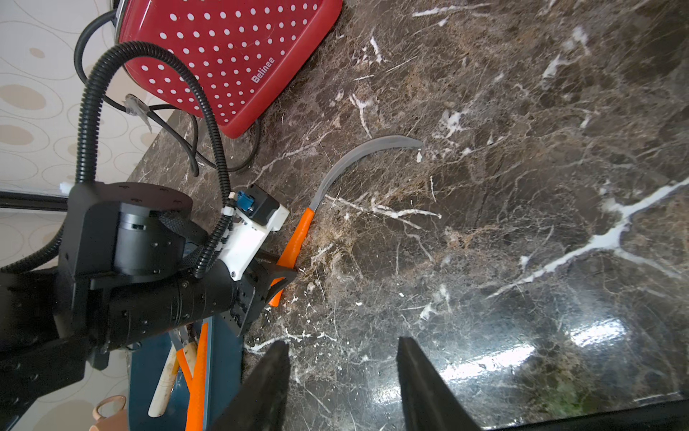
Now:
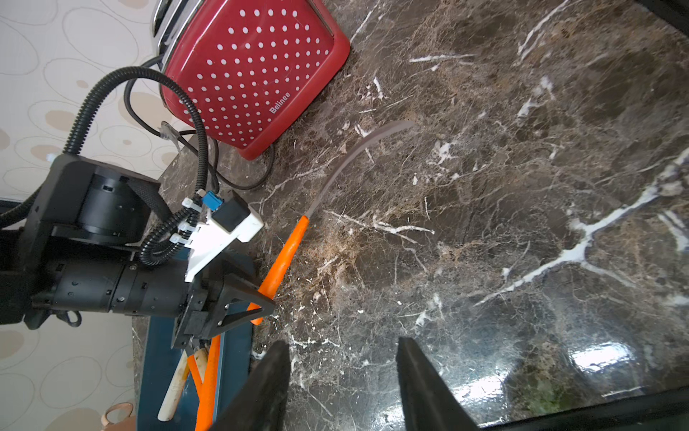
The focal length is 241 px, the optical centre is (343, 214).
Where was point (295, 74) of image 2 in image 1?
[279, 34]
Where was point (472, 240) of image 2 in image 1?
[485, 225]
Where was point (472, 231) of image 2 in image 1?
[486, 215]
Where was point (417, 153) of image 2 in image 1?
[422, 125]
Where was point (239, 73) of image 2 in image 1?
[213, 33]
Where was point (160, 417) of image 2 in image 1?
[151, 413]
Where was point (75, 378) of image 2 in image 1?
hidden
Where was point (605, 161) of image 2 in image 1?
[651, 128]
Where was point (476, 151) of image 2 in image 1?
[492, 121]
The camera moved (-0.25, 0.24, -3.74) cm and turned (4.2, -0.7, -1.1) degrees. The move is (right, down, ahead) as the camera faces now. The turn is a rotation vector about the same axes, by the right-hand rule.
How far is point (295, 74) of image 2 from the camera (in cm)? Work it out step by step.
In image 1: (279, 34)
Lens distortion: small, but non-square pixels can throw off triangulation
Depth by eye: about 37.5 cm
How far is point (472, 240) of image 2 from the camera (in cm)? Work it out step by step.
In image 1: (485, 225)
Lens distortion: small
With the camera's turn undone = (485, 225) rotated by (-4.2, 0.7, 1.1) degrees = (490, 246)
Parallax in x = 490 - 472 = 18 px
Pixels from centre = 490 - 343 = 147 px
Depth = (focal length * move right - pixels from centre * move ahead) / parallax = (241 * (-0.25) - 147 * (-3.74)) / 18 = (-60.25 - (-549.78)) / 18 = 489.53 / 18 = 27.2 cm
